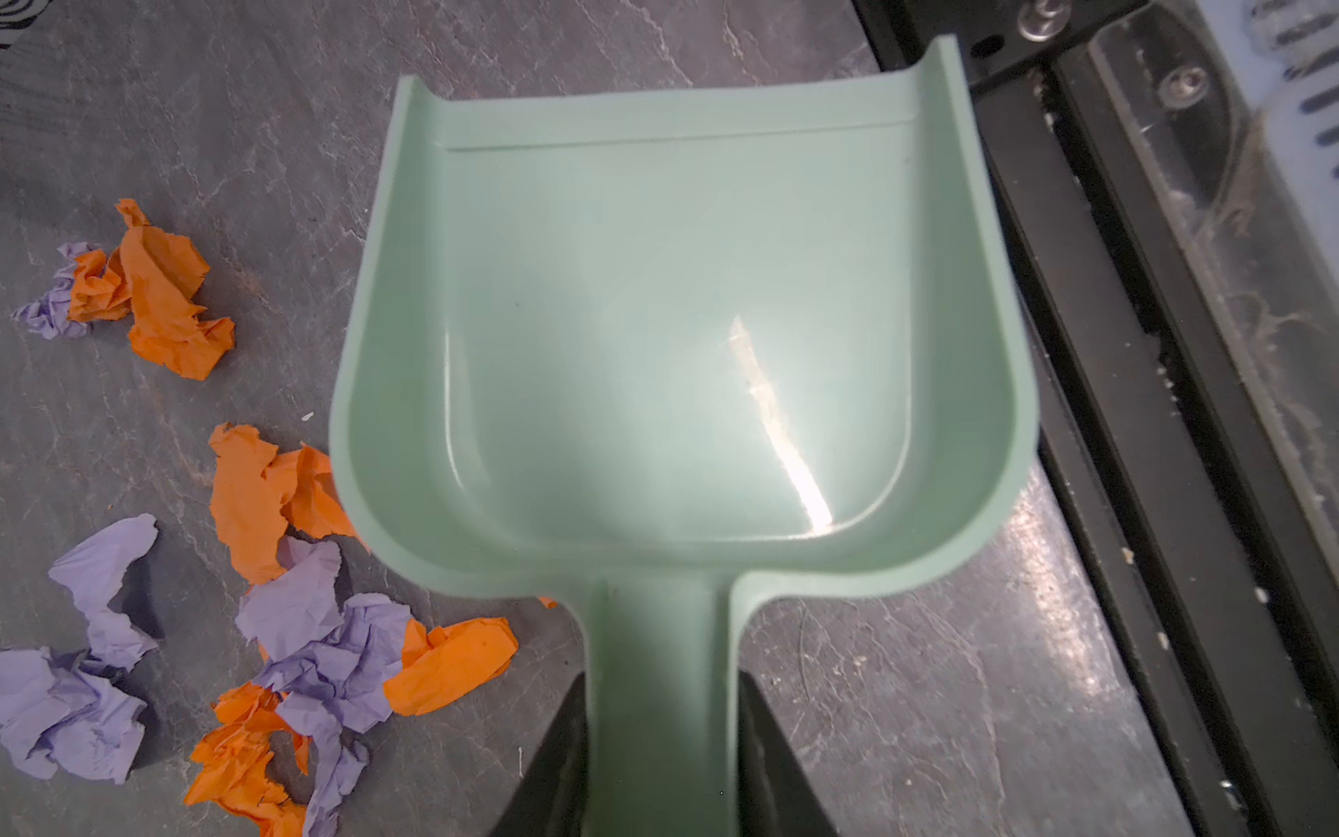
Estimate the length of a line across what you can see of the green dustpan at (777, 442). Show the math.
Actual size: about 13.0 cm
Edges: (335, 473), (1036, 424)
Apparent size = sqrt((1036 - 335)^2 + (473 - 424)^2) = 703 px
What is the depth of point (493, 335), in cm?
12.5
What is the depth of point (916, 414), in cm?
11.2
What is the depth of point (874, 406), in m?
0.114
